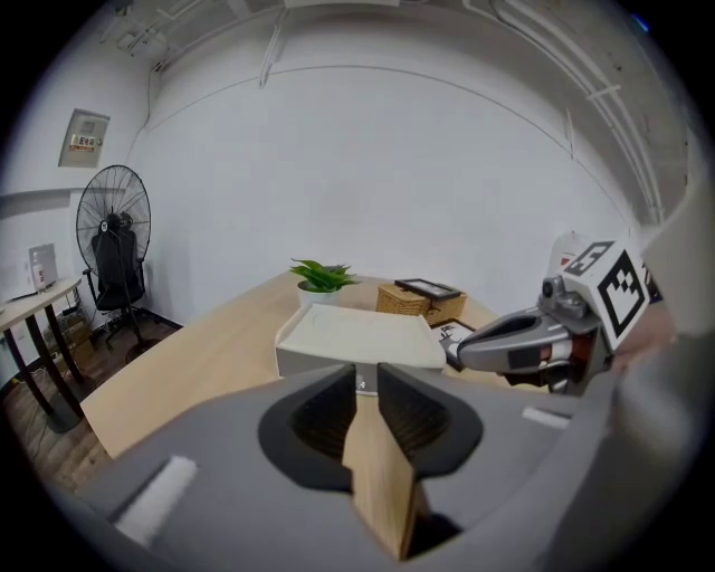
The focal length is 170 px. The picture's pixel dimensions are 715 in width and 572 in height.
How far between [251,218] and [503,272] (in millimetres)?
1634

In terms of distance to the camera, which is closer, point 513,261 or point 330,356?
point 330,356

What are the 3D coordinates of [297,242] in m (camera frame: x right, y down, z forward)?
(-0.364, -0.242, 0.933)

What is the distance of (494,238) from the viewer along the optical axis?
85.3 cm

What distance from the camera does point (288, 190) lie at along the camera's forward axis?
851mm

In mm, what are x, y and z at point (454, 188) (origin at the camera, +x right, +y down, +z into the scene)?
(525, -540, 797)

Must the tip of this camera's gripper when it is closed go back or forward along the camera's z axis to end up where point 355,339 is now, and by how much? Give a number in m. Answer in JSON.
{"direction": "forward", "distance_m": 0.143}

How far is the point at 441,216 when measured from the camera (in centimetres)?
84.5

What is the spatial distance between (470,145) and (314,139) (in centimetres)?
91.4

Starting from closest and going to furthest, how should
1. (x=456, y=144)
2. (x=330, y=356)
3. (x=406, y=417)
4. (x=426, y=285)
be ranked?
(x=406, y=417) → (x=330, y=356) → (x=426, y=285) → (x=456, y=144)

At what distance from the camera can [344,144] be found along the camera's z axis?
76.7 centimetres

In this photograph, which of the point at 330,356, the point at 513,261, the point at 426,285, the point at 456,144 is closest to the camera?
the point at 330,356

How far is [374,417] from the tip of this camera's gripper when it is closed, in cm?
15.2

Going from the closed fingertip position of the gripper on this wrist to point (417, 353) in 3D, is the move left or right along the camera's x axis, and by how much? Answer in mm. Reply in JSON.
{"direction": "right", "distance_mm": 75}

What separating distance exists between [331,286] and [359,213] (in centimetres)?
63.8

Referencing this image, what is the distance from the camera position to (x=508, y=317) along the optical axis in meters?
0.15

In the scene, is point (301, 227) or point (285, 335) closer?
point (285, 335)

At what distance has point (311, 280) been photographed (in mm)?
361

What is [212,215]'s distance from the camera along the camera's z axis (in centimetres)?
90.5

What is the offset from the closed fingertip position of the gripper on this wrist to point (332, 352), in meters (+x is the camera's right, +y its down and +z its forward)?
(-0.046, 0.039, 0.107)

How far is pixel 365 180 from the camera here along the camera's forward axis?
2.685 feet

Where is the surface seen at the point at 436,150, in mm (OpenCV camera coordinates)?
(424, -751, 746)

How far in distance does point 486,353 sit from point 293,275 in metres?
0.82

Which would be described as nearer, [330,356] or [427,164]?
[330,356]

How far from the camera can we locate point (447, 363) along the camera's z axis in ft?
1.03

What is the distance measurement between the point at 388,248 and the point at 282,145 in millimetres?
885

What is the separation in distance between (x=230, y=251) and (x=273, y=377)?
1.11 meters
